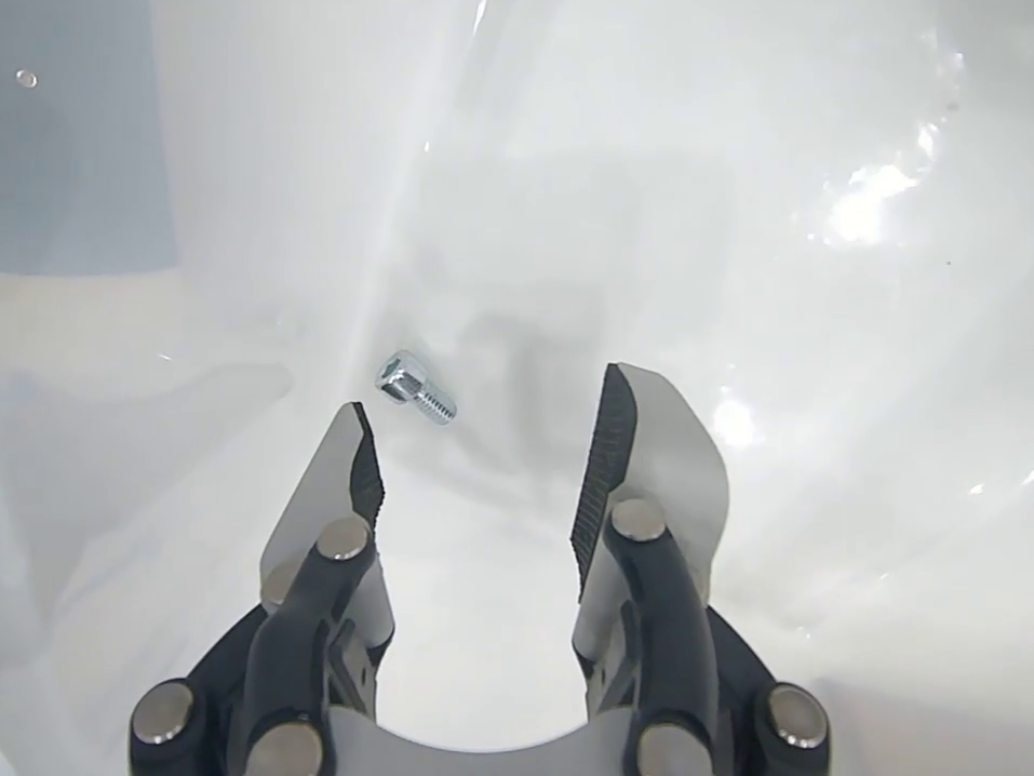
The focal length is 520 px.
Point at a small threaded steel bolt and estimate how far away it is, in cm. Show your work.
Position in the image: (416, 391)
Opposite edges: (385, 364), (456, 412)
Span in pixels = √((456 - 385)² + (412 - 364)²) = 86 px
Actual span ≈ 2.3 cm
Depth = focal length × actual span / span in pixels = 520 × 2.3 / 86 = 13.9 cm
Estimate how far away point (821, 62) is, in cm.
9.1
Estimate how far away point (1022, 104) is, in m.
0.088
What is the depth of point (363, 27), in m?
0.099
